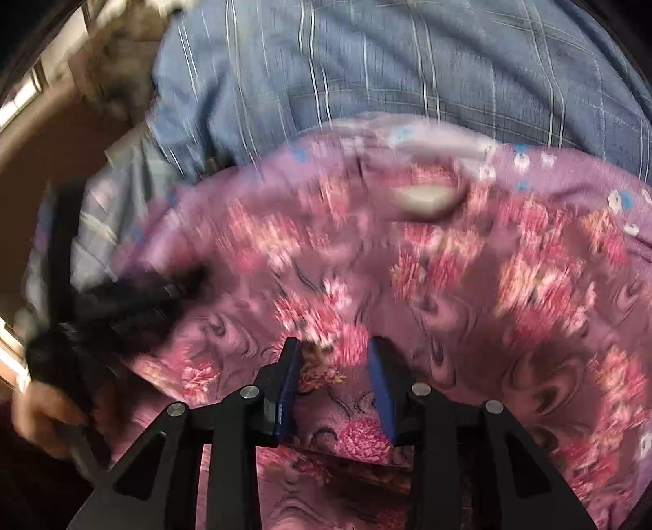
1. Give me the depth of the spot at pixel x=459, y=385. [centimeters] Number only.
9.5
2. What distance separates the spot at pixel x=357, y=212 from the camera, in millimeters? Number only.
189
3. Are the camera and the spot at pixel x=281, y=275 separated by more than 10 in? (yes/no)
no
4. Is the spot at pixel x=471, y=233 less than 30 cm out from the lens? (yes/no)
yes
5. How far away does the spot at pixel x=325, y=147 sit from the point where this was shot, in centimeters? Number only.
27.2
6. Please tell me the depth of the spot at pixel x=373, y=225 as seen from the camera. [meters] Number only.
0.174
